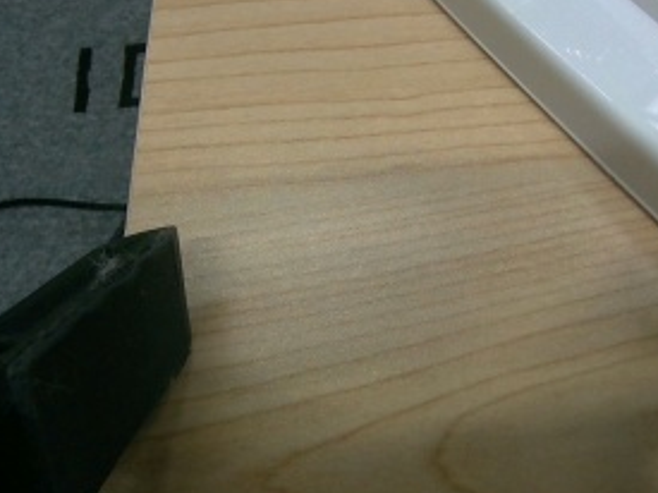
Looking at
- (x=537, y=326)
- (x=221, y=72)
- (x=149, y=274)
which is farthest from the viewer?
(x=221, y=72)

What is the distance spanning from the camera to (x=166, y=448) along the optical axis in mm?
97

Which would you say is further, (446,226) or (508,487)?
(446,226)

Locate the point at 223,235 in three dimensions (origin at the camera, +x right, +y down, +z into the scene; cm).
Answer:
(-2.2, -0.2, 11.2)

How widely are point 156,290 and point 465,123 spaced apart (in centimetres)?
7.6

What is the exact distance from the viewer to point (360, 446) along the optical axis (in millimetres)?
93

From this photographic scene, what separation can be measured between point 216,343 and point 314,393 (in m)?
0.021

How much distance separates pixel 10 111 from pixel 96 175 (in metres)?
0.218

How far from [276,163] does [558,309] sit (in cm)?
6.7

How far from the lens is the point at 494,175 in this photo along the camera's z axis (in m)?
0.110

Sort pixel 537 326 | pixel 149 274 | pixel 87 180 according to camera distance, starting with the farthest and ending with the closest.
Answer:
pixel 87 180, pixel 537 326, pixel 149 274

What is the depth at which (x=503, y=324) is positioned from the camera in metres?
0.098

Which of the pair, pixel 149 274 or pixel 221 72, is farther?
pixel 221 72

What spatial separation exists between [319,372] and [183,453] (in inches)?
1.08

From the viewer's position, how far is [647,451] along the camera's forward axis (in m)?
0.086

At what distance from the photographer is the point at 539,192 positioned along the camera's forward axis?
0.353 feet

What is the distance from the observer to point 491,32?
0.119 m

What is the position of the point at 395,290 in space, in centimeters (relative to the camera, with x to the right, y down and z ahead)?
(1.4, 0.9, 10.3)

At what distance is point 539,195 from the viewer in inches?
4.23

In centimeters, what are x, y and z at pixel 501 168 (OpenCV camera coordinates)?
(3.8, -1.7, 11.1)

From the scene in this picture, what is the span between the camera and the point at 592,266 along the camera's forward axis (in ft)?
0.328

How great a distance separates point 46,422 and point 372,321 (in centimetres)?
5.7

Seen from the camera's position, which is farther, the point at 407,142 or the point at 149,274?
the point at 407,142
